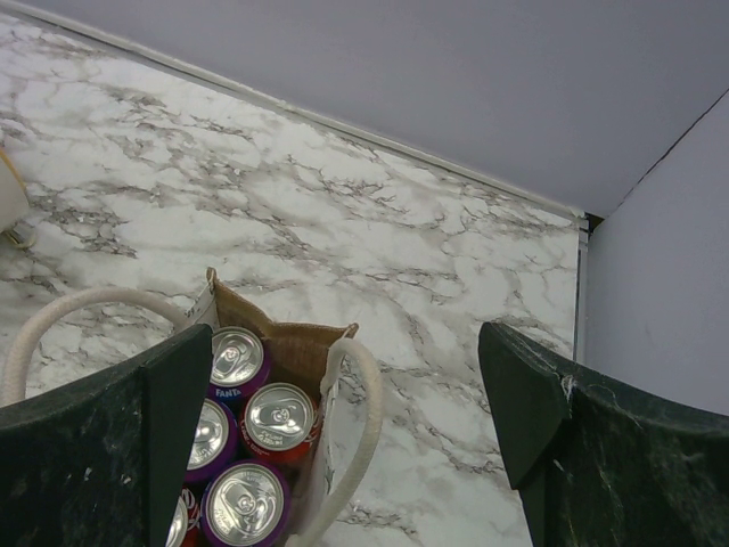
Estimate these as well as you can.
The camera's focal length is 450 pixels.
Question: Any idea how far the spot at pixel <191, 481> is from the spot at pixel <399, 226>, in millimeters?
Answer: about 418 mm

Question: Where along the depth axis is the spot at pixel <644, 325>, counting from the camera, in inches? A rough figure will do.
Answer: about 21 in

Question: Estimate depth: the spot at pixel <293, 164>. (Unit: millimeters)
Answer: about 662 mm

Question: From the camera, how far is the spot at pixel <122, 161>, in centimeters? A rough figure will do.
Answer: about 61 cm

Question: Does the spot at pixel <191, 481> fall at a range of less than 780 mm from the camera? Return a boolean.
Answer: true

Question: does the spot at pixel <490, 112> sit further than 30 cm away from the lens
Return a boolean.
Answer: true

